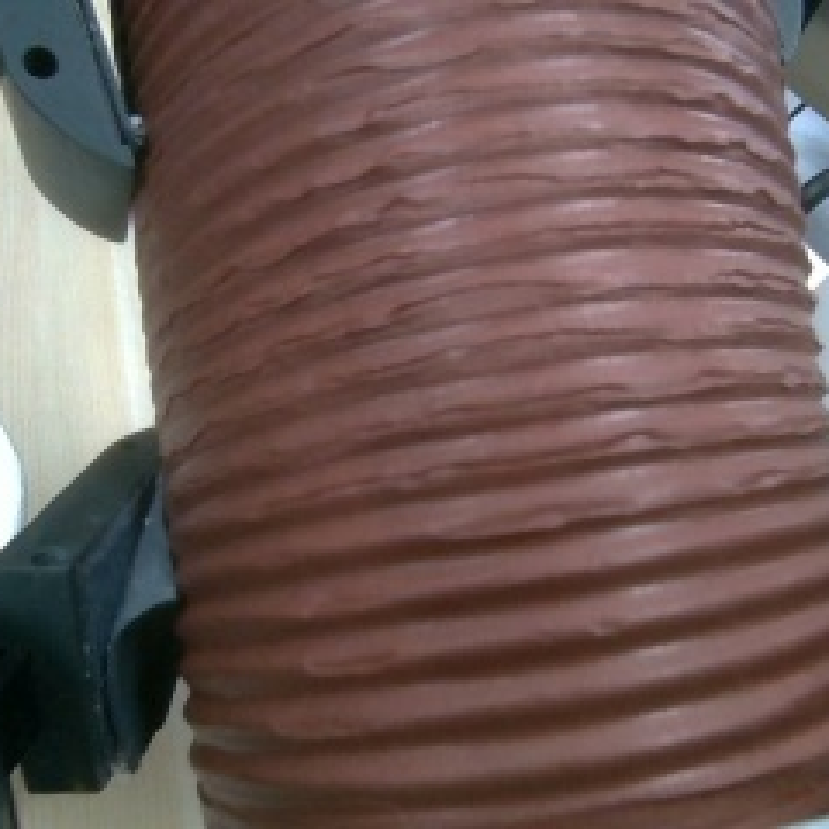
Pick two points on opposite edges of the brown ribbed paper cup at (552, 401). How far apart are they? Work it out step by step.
True span ~ 6.0 cm
Edges: (165, 443), (818, 373)
Span in pixels = sqrt((818 - 165)**2 + (443 - 373)**2) = 657 px
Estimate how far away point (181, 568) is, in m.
0.071
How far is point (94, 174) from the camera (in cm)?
8.5
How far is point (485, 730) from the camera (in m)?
0.052
